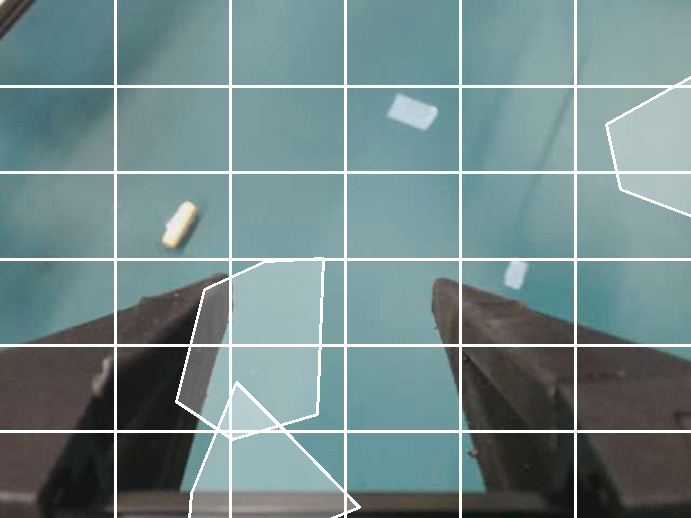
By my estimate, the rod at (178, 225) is fourteen inches from the camera.
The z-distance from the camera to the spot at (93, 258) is fourteen inches.
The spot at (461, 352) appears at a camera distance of five inches.
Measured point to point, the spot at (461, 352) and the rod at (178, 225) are ten inches apart.
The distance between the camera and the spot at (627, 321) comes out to sixteen inches.
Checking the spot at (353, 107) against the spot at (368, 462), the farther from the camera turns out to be the spot at (353, 107).
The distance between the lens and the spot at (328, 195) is sixteen inches.
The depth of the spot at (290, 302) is fifteen inches.
